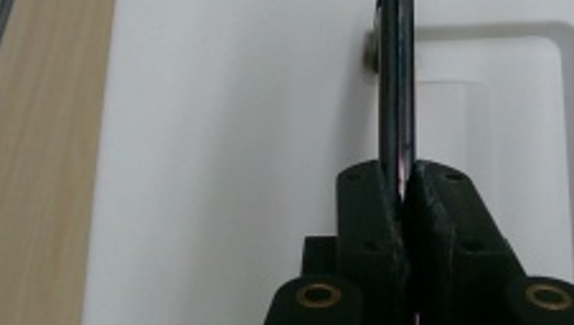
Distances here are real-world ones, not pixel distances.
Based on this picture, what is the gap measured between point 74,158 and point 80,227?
57 millimetres

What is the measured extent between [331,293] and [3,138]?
0.491m

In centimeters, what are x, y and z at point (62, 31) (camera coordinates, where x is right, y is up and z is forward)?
(-19.3, 11.3, 50.4)

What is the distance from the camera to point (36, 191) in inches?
18.66

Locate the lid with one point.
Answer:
(217, 120)

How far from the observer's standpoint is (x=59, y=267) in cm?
45.0

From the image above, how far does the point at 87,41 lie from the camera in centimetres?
49.2

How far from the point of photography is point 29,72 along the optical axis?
0.506 m

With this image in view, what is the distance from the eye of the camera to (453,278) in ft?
0.241

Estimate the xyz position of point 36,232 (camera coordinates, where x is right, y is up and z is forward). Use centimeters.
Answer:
(-19.8, -5.6, 46.4)

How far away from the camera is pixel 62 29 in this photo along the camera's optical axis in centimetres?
50.4

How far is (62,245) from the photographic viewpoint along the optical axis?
17.88 inches

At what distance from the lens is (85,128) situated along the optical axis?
1.551 feet

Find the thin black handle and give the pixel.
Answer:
(397, 67)
